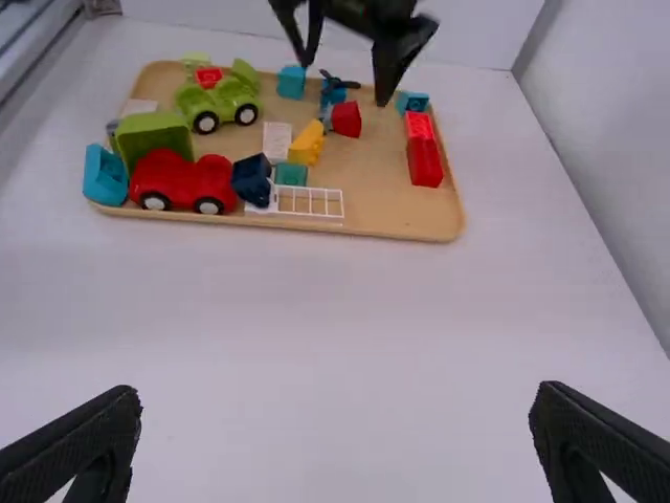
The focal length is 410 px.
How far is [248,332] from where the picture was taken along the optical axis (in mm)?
332

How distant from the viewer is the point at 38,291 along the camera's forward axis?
1.064 feet

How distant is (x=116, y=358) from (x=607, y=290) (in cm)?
46.5

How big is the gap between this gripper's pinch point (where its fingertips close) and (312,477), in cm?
21.5

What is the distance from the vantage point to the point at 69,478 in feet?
0.233

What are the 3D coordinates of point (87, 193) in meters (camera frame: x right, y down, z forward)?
(-0.219, -0.056, 0.358)

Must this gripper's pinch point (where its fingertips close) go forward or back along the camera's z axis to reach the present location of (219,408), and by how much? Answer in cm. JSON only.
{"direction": "forward", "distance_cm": 19.9}

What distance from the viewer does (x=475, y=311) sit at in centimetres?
38.1

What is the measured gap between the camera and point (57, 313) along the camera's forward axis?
12.45 inches

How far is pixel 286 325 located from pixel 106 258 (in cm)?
16.7

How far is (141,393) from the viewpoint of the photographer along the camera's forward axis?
0.956 feet

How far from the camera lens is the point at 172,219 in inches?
15.28

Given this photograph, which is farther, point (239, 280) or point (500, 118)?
point (500, 118)

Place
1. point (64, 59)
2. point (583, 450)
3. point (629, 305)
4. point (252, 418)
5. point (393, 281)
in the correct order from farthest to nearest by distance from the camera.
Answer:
point (64, 59)
point (629, 305)
point (393, 281)
point (252, 418)
point (583, 450)

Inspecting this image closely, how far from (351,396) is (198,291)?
0.503 feet

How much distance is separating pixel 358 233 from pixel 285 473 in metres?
0.222

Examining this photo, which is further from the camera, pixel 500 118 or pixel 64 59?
pixel 500 118

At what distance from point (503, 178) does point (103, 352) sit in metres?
0.466

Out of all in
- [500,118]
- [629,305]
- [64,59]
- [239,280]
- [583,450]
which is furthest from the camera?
[500,118]

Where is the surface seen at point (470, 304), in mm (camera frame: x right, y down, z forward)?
(126, 45, 385)

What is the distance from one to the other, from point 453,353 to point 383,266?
102 millimetres

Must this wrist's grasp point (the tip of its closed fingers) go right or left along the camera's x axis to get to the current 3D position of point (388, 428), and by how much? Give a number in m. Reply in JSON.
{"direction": "right", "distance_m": 0.038}

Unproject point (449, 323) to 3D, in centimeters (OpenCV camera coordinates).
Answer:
(10.2, 6.0, 36.8)

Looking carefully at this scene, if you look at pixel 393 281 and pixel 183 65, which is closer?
pixel 393 281

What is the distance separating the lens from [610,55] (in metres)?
0.514

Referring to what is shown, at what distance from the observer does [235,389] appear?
30.4 centimetres

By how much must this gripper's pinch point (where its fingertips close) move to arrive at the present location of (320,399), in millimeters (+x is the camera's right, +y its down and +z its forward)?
(-12, 73, 214)
